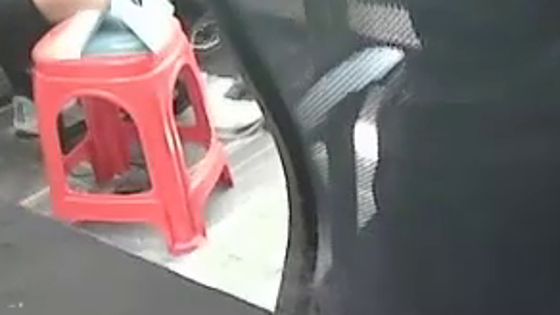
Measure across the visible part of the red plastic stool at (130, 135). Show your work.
Real span ~ 29.2 cm
Endpoints: (42, 149), (210, 123)
Span in pixels = sqrt((210 - 42)**2 + (149 - 123)**2) = 170 px
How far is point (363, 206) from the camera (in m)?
0.75
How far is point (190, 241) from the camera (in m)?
1.53
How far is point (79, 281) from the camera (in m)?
0.60
